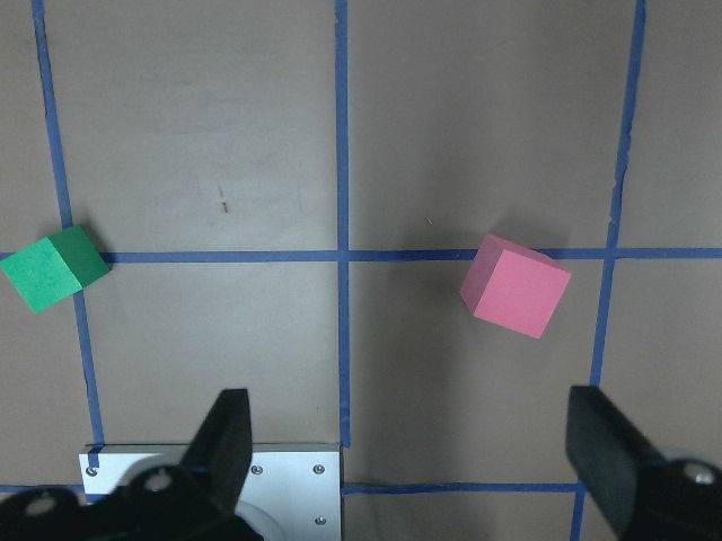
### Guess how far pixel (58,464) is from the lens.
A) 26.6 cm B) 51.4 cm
B)

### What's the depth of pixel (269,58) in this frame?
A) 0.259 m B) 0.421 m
B)

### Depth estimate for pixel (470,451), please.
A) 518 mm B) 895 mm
A)

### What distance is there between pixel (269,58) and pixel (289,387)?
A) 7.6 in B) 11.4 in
B)

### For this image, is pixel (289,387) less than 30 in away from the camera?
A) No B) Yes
B)

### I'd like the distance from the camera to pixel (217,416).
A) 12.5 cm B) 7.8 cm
A)

